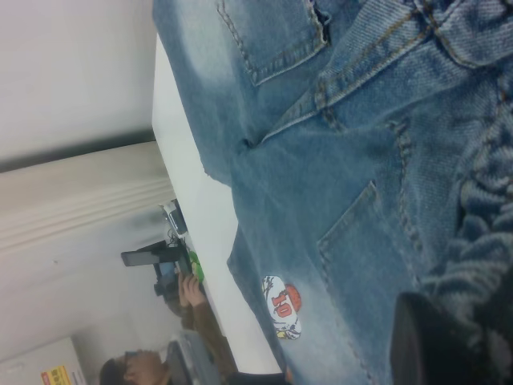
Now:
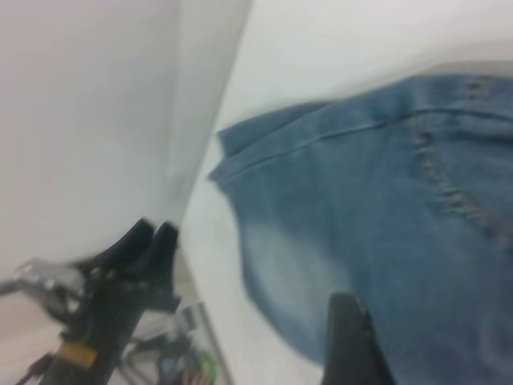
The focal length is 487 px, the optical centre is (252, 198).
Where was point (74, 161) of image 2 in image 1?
[15, 26]
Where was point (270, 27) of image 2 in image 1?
out of view
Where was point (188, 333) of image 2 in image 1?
[179, 236]
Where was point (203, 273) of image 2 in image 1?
[170, 162]
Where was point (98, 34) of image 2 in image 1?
out of view
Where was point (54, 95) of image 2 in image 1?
out of view
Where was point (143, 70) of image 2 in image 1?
out of view
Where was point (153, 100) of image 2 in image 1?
out of view
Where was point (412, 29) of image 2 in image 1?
out of view
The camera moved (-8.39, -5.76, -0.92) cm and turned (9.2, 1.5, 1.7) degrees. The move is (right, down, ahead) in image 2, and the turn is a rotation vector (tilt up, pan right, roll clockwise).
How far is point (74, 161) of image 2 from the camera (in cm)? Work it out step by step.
In image 1: (15, 26)
Lens distortion: small
With the camera's turn undone = (15, 26) rotated by (-9.2, -1.5, -1.7) degrees = (5, 115)
Disparity in x = 5 - 74 = -69 px
Pixels from centre = 5 - 252 = -247 px
Depth = (focal length * move right - pixels from centre * move ahead) / disparity = (487 * (-8.39) - (-247) * (-0.92)) / (-69) = (-4085.93 - 227.24) / (-69) = -4313.17 / (-69) = 62.5 cm
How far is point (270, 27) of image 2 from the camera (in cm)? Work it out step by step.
In image 1: out of view, so can't triangulate
Estimated depth ~ 40.8 cm
